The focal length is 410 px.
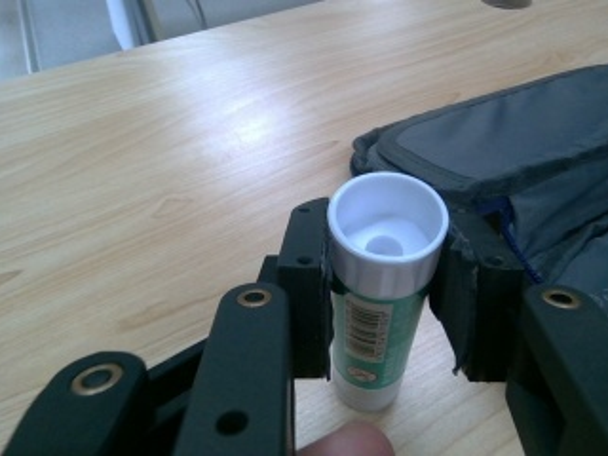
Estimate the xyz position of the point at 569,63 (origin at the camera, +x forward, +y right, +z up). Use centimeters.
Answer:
(29.3, 20.0, 12.4)

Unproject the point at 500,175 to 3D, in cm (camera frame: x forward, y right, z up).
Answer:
(15.6, 7.8, 2.1)

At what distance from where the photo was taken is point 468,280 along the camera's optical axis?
0.078 metres

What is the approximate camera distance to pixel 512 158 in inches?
6.68

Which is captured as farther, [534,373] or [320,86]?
[320,86]

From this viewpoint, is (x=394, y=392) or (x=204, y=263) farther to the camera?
(x=204, y=263)

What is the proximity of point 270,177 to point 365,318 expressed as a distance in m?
0.151

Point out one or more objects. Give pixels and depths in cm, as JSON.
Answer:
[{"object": "glue stick", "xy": [379, 285], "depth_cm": 8.7}]

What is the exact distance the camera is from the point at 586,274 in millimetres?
170

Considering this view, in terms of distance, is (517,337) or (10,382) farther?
(10,382)

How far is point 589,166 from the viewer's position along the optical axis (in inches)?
6.72

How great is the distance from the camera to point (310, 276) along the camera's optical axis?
0.079 meters

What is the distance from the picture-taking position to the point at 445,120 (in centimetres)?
22.2

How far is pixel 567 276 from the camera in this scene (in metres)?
0.170

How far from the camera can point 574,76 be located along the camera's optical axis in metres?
0.238

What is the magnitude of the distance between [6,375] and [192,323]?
7.2cm

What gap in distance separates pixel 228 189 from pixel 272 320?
0.169 metres

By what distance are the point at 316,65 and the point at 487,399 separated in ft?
0.830
